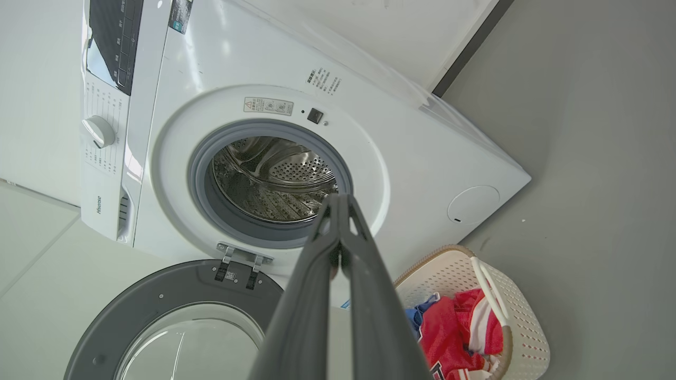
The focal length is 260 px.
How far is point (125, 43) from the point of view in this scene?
0.375 m

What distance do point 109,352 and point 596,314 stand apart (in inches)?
33.85

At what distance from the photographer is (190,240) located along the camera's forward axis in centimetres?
62.1

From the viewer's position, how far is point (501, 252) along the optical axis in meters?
0.574

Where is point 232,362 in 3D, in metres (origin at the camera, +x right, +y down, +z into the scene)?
(-0.223, 0.384, 0.561)

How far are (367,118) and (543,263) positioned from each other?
1.438 feet

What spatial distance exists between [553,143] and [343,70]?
19.62 inches

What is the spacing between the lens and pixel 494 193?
0.555 m

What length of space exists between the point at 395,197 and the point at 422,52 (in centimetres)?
67.3

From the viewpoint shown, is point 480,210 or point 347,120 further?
point 480,210

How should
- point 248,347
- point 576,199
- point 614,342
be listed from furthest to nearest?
1. point 248,347
2. point 576,199
3. point 614,342

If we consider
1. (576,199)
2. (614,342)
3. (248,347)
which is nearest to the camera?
(614,342)

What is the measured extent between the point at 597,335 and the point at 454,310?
23.3 cm

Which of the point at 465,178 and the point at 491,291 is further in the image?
the point at 465,178

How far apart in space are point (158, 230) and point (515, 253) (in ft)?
2.595

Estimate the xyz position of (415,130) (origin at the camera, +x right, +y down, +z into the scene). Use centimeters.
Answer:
(14.3, -10.1, 46.0)

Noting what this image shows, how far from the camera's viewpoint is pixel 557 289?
1.477 feet

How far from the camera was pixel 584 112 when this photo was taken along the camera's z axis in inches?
20.34

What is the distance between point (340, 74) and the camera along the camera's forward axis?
0.399 meters

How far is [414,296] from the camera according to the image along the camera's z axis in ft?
2.050

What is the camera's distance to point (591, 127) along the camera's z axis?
494 mm

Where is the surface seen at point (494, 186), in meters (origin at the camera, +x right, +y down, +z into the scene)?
(0.336, -0.003, 0.543)
